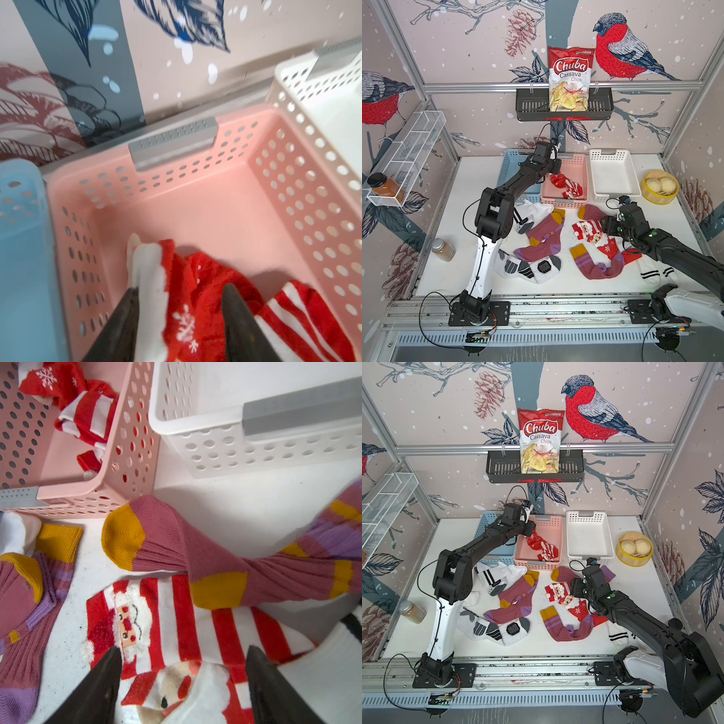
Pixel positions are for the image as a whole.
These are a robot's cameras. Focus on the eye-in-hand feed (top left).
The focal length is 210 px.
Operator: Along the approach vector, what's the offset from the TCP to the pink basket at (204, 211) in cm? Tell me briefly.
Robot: Close to 13.0 centimeters.
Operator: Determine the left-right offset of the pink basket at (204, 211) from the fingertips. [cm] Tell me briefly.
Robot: Estimate: 2.9 centimeters to the right.
